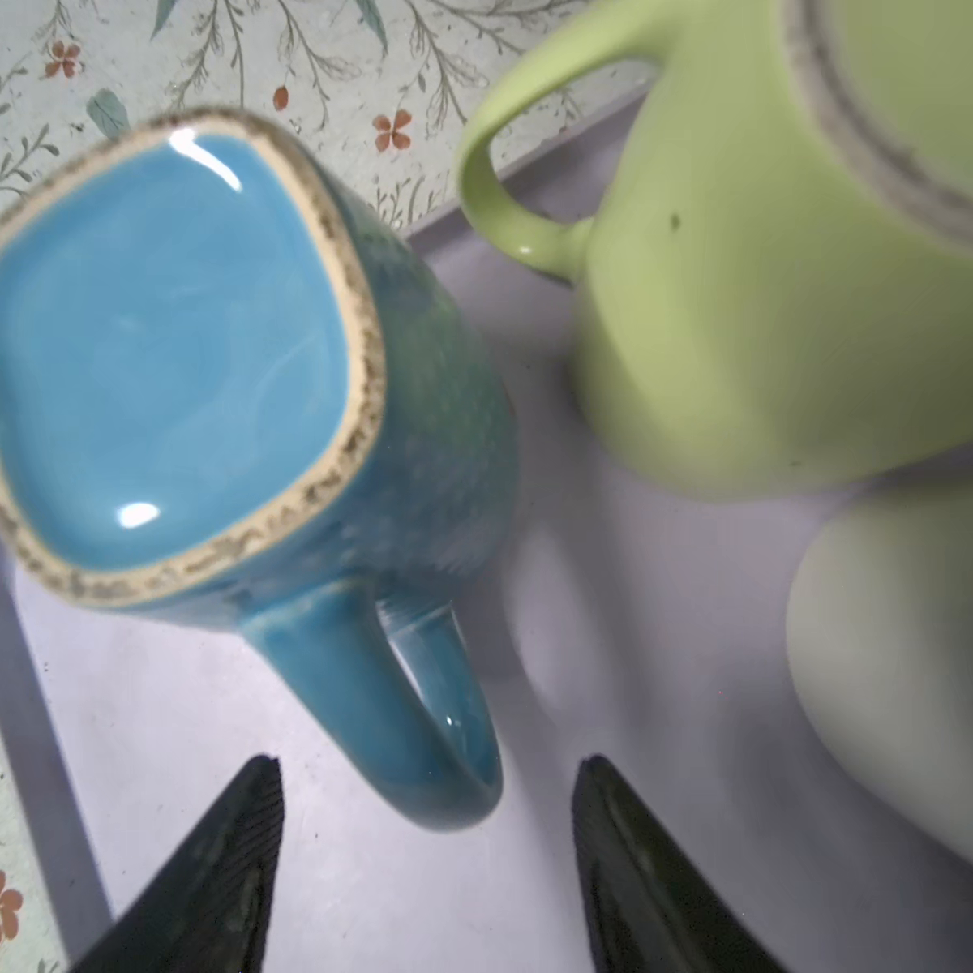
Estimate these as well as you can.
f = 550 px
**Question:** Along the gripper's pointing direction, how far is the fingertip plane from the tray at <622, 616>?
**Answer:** 0.053 meters

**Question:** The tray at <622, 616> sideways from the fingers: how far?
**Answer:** right: 0.053 meters

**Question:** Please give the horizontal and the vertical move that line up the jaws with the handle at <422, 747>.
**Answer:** left: 0.000 meters and up: 0.015 meters

